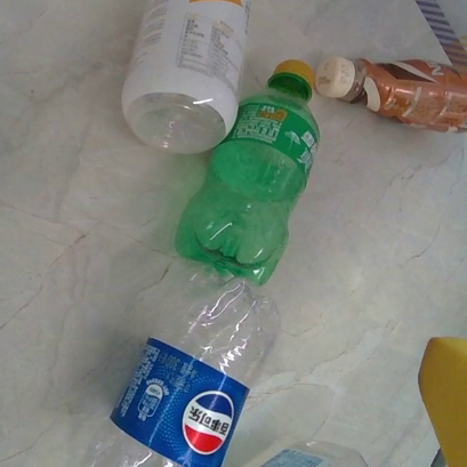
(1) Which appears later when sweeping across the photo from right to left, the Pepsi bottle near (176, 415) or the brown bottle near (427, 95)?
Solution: The Pepsi bottle.
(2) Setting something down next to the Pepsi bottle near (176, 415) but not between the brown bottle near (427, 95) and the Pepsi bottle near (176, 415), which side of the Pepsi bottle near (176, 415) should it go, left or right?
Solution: Left.
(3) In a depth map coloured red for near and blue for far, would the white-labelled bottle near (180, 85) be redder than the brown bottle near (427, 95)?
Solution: Yes.
